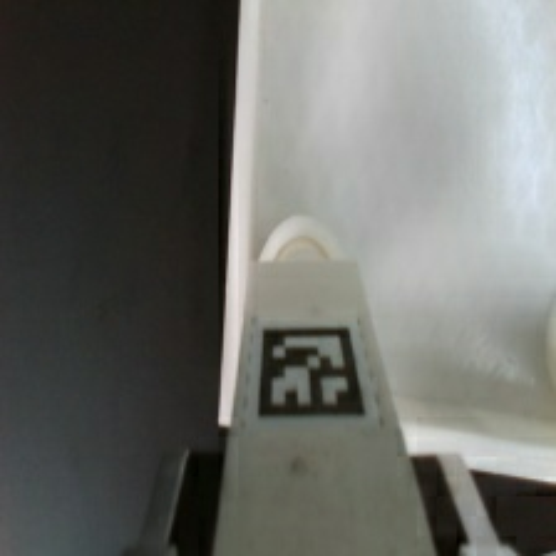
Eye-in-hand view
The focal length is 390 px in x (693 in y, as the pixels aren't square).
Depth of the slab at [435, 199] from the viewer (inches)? 6.0
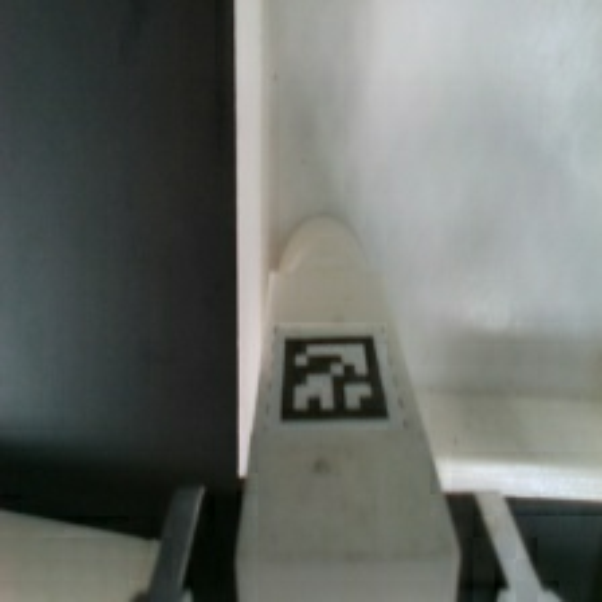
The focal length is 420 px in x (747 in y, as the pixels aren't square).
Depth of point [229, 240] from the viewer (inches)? 5.8
